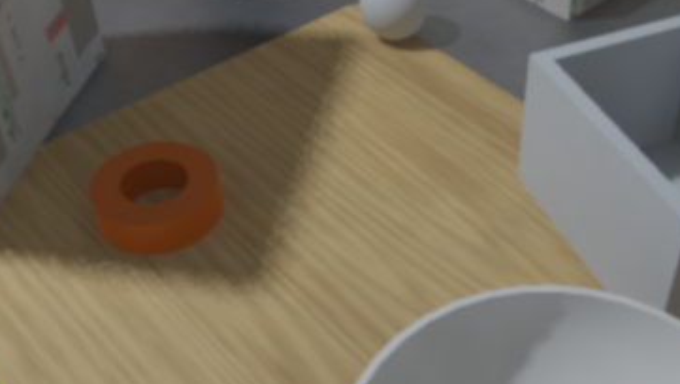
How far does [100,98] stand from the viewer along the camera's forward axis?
53.5cm

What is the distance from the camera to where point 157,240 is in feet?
1.431

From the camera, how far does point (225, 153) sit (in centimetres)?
49.4

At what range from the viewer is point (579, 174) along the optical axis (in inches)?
15.94

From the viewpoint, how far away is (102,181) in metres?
0.453
